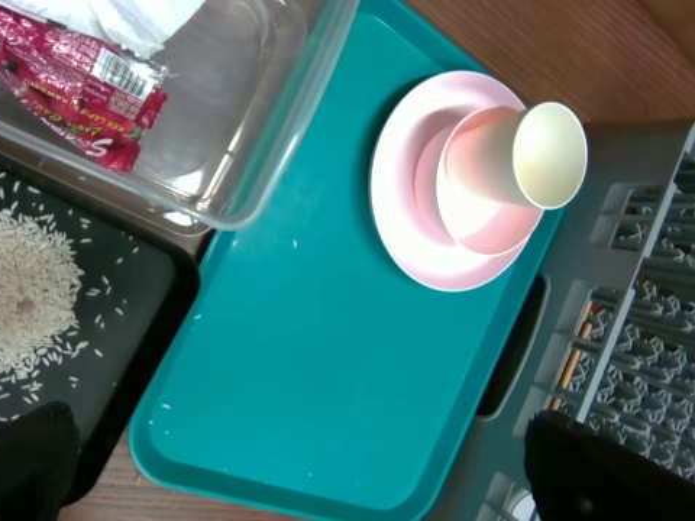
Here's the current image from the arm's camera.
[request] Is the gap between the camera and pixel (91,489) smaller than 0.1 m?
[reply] No.
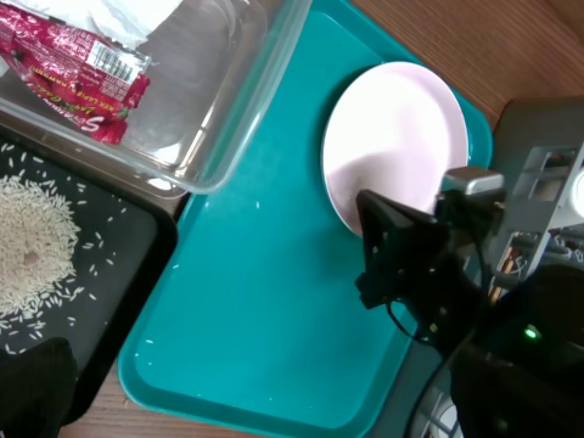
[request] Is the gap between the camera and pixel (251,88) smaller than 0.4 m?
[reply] Yes.
